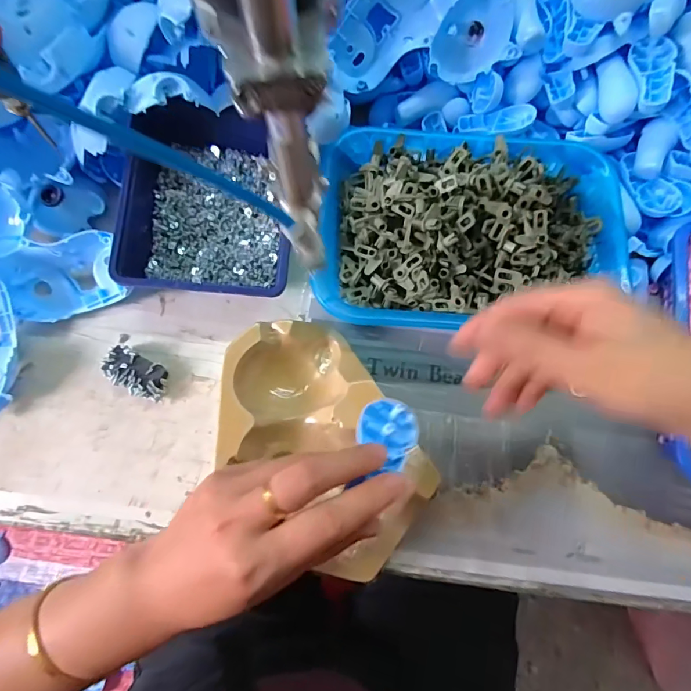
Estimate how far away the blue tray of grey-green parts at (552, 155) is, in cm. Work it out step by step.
Endpoints: (320, 225), (627, 241)
True size ≈ 26.2 cm
Size in the image = √((627 - 320)² + (241 - 225)²) = 307 px
Focal length ≈ 440 px
Depth = focal length · true size / size in the image = 440 · 26.2 / 307 = 37.6 cm
